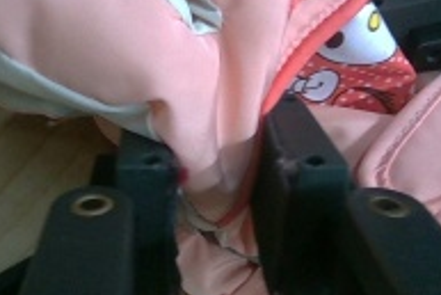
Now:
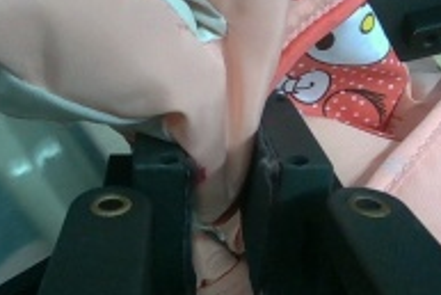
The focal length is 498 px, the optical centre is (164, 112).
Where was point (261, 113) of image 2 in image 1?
moved
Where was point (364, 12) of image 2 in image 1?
moved
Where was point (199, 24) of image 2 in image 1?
moved
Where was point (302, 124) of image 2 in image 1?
moved
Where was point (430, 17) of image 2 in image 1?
moved
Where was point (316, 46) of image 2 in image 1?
moved
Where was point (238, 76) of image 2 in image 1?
moved
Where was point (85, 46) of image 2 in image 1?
moved
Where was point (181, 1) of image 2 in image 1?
moved
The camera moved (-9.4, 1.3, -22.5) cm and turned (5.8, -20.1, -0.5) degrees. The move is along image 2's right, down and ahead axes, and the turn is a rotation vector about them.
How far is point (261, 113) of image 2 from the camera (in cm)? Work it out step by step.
In image 1: it moved, so can't triangulate
Depth ≈ 9.1 cm
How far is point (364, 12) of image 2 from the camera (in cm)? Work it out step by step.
In image 1: it moved, so can't triangulate
Depth ≈ 9.2 cm
